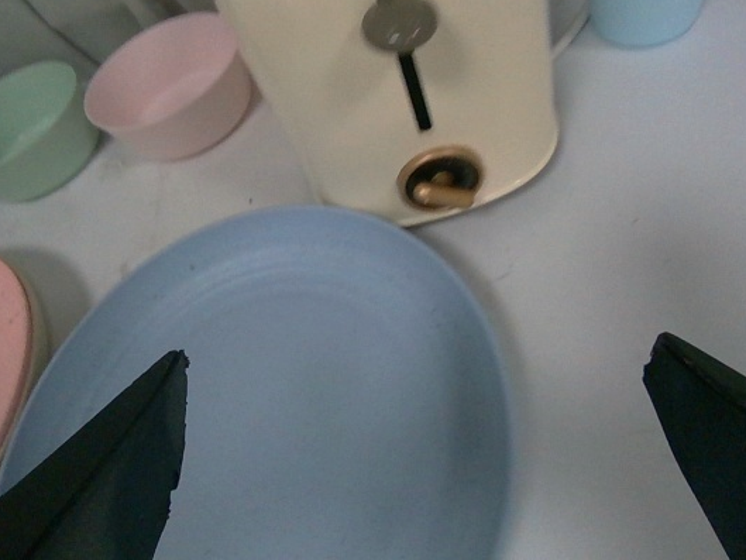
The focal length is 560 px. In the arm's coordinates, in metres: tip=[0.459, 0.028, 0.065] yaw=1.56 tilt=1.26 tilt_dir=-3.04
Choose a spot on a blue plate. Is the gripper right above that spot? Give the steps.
Blue plate: pixel (277, 377)
Going straight down, the gripper lands at: (479, 521)
Offset right in the image ≈ -0.086 m
Offset up in the image ≈ 0.070 m
Image right, in the arm's axes = (cos(yaw), sin(yaw)) = (cos(1.56), sin(1.56)) = (0.011, 1.000)
Image up, in the arm's axes = (-sin(yaw), cos(yaw)) = (-1.000, 0.011)
Move = offset right * image right + offset up * image up = -0.086 * (0.011, 1.000) + 0.070 * (-1.000, 0.011) = (-0.071, -0.085) m
New position = tip + move = (0.459, 0.028) + (-0.071, -0.085) = (0.388, -0.057) m
Distance to move = sqrt((-0.071)^2 + (-0.085)^2) = 0.111 m
Lined up (within 0.02 m)? 0.111 >= 0.02, so no
